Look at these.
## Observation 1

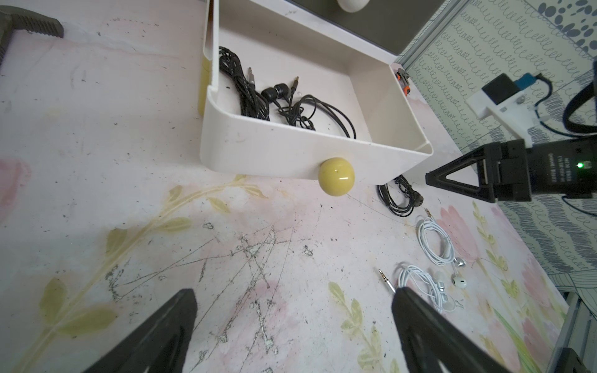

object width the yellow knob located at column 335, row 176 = 28 millimetres
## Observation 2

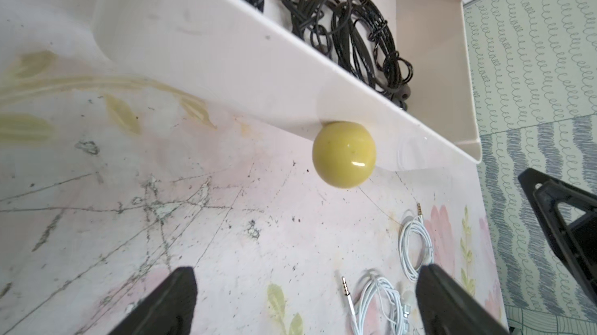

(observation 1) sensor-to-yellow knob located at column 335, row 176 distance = 157 millimetres
